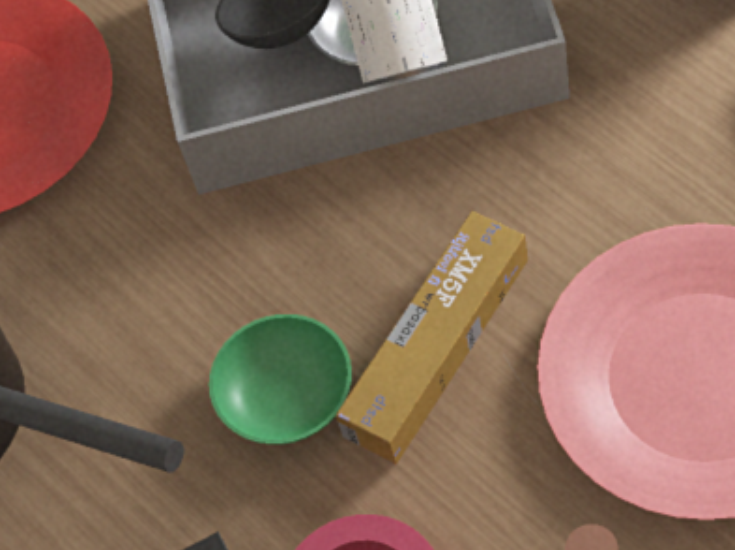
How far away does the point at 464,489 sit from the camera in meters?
1.379

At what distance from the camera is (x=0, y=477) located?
143.3 centimetres

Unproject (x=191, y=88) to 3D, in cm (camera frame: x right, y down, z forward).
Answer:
(-14.1, -15.0, 157.9)

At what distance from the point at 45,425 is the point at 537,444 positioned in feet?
1.131

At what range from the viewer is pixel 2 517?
141.7 cm

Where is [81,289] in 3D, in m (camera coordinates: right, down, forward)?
(-0.219, 0.011, 1.504)

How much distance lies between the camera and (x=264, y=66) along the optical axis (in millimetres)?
1580

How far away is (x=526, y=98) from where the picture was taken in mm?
1517

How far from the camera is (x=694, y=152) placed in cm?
149.0

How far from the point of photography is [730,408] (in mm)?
1377

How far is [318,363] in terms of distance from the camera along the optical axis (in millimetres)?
1437

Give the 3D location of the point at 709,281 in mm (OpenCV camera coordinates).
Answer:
(251, 5, 1425)

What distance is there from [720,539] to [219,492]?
1.171 feet

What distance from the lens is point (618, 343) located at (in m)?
1.414
